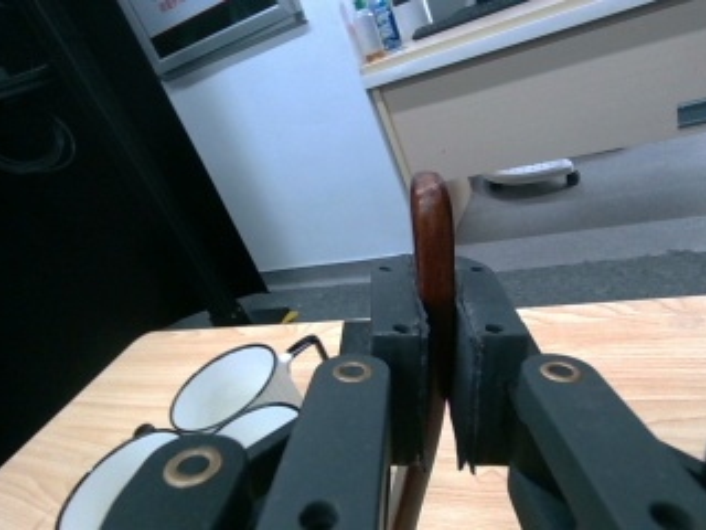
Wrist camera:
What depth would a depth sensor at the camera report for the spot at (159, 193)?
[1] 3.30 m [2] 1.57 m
2

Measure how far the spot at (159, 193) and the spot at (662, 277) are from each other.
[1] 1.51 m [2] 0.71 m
1

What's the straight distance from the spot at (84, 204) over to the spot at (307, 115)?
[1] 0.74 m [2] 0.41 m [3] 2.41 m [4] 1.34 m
1

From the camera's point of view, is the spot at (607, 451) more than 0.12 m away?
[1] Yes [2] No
2

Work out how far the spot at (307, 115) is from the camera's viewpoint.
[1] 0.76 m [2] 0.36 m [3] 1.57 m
3

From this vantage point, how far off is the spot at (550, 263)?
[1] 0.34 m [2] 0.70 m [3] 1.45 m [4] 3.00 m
3

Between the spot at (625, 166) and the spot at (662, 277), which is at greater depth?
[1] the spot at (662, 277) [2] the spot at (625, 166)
2

